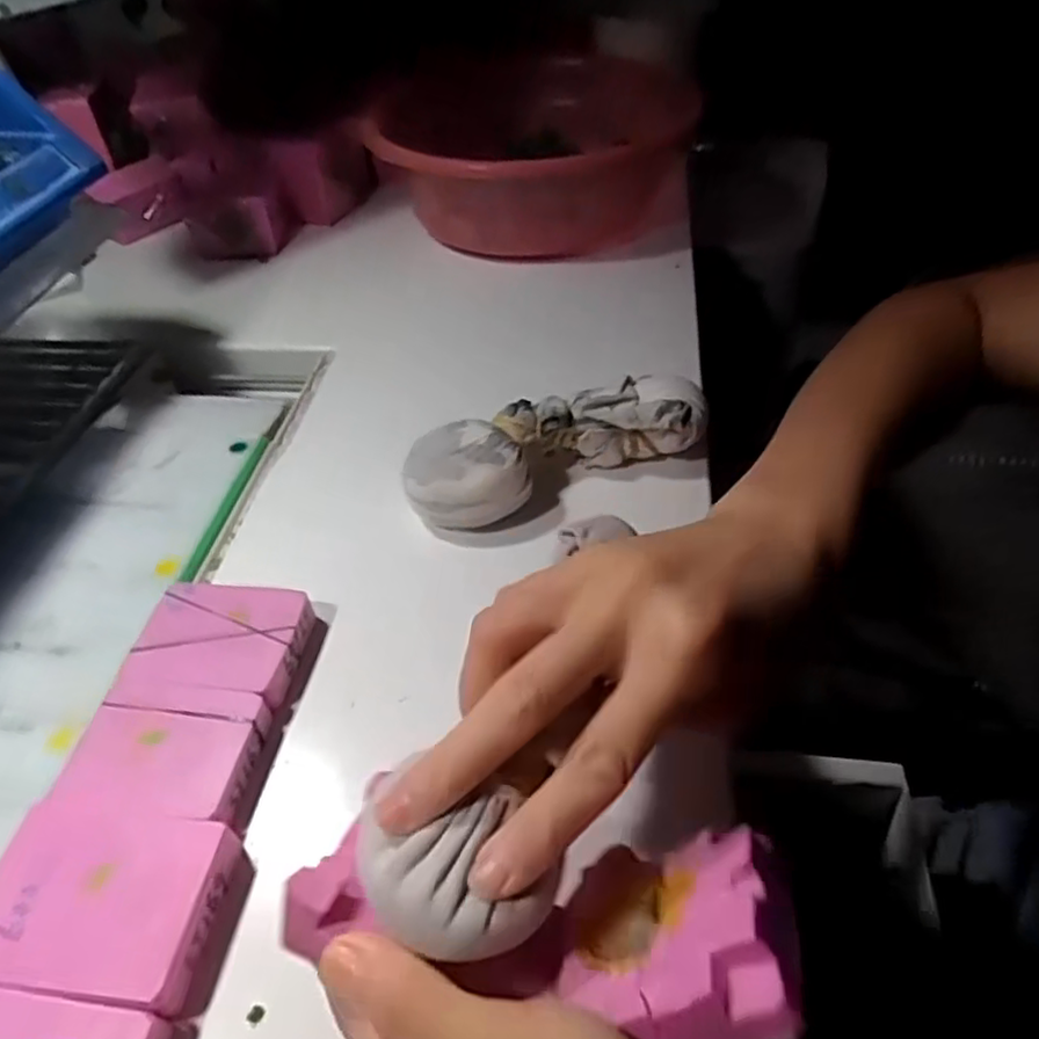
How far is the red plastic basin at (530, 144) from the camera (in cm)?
62.6
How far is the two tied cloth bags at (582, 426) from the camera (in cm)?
40.1
